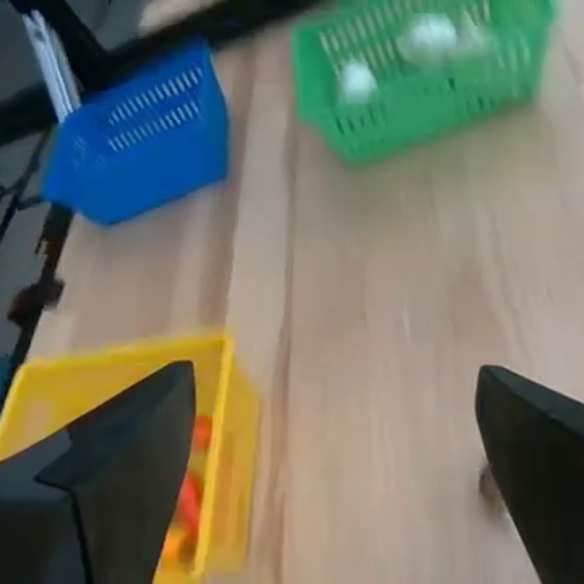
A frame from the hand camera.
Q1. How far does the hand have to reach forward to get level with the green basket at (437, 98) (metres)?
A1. 0.238

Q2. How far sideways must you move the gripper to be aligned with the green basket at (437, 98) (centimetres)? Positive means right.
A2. 7.6

